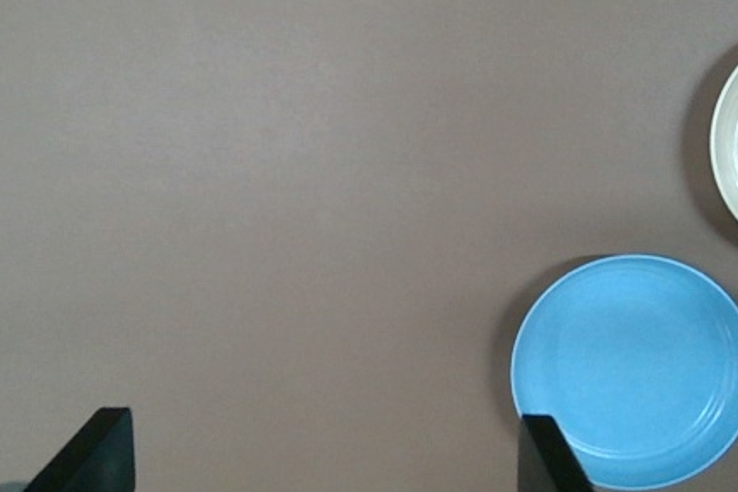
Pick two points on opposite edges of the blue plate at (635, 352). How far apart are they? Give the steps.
True span: about 19.4 cm
Opposite edges: (553, 286), (725, 450)
Span in the image = sqrt((725 - 553)^2 + (450 - 286)^2) = 238 px
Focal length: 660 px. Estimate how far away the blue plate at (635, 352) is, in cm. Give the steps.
Depth = focal length * true span / span in the image = 660 * 19.4 / 238 = 53.8 cm
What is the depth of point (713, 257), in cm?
54.5
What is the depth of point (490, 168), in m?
0.555
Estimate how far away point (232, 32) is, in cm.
56.5
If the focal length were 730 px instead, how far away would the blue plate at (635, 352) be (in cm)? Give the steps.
Depth = focal length * true span / span in the image = 730 * 19.4 / 238 = 59.5 cm
